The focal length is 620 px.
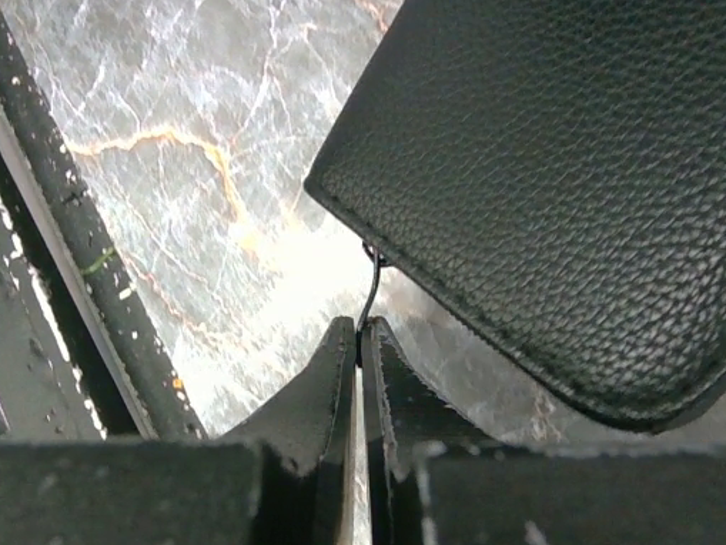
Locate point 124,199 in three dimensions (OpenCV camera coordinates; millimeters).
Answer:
(-78, -24, 202)

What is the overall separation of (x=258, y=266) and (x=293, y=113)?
46mm

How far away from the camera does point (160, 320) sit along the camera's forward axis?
196 millimetres

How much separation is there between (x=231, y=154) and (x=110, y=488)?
0.163 meters

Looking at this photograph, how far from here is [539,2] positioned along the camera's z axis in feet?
0.405

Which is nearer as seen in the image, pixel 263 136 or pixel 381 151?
pixel 381 151

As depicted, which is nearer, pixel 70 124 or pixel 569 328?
pixel 569 328

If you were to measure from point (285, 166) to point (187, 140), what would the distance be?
1.47 inches

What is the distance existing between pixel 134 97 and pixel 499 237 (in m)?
0.139

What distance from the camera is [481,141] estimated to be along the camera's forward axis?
0.126 metres

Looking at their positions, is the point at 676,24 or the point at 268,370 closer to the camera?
the point at 676,24

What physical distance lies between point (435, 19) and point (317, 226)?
2.58 inches

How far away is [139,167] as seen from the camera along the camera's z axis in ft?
0.657

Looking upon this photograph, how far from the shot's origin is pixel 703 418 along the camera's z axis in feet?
0.449

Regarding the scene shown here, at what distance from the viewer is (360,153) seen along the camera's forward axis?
139 millimetres

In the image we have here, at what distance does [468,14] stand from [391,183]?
0.039 m

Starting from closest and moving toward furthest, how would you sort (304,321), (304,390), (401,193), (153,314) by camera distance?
(304,390) < (401,193) < (304,321) < (153,314)

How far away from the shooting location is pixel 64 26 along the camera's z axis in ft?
0.704

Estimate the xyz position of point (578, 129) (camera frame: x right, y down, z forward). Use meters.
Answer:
(0.042, -0.028, 0.118)

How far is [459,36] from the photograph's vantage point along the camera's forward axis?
131mm

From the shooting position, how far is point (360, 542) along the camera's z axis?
0.088 meters

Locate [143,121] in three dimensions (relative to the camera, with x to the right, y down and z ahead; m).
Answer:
(-0.072, -0.049, 0.200)

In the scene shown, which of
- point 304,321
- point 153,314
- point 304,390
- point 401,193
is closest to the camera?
point 304,390
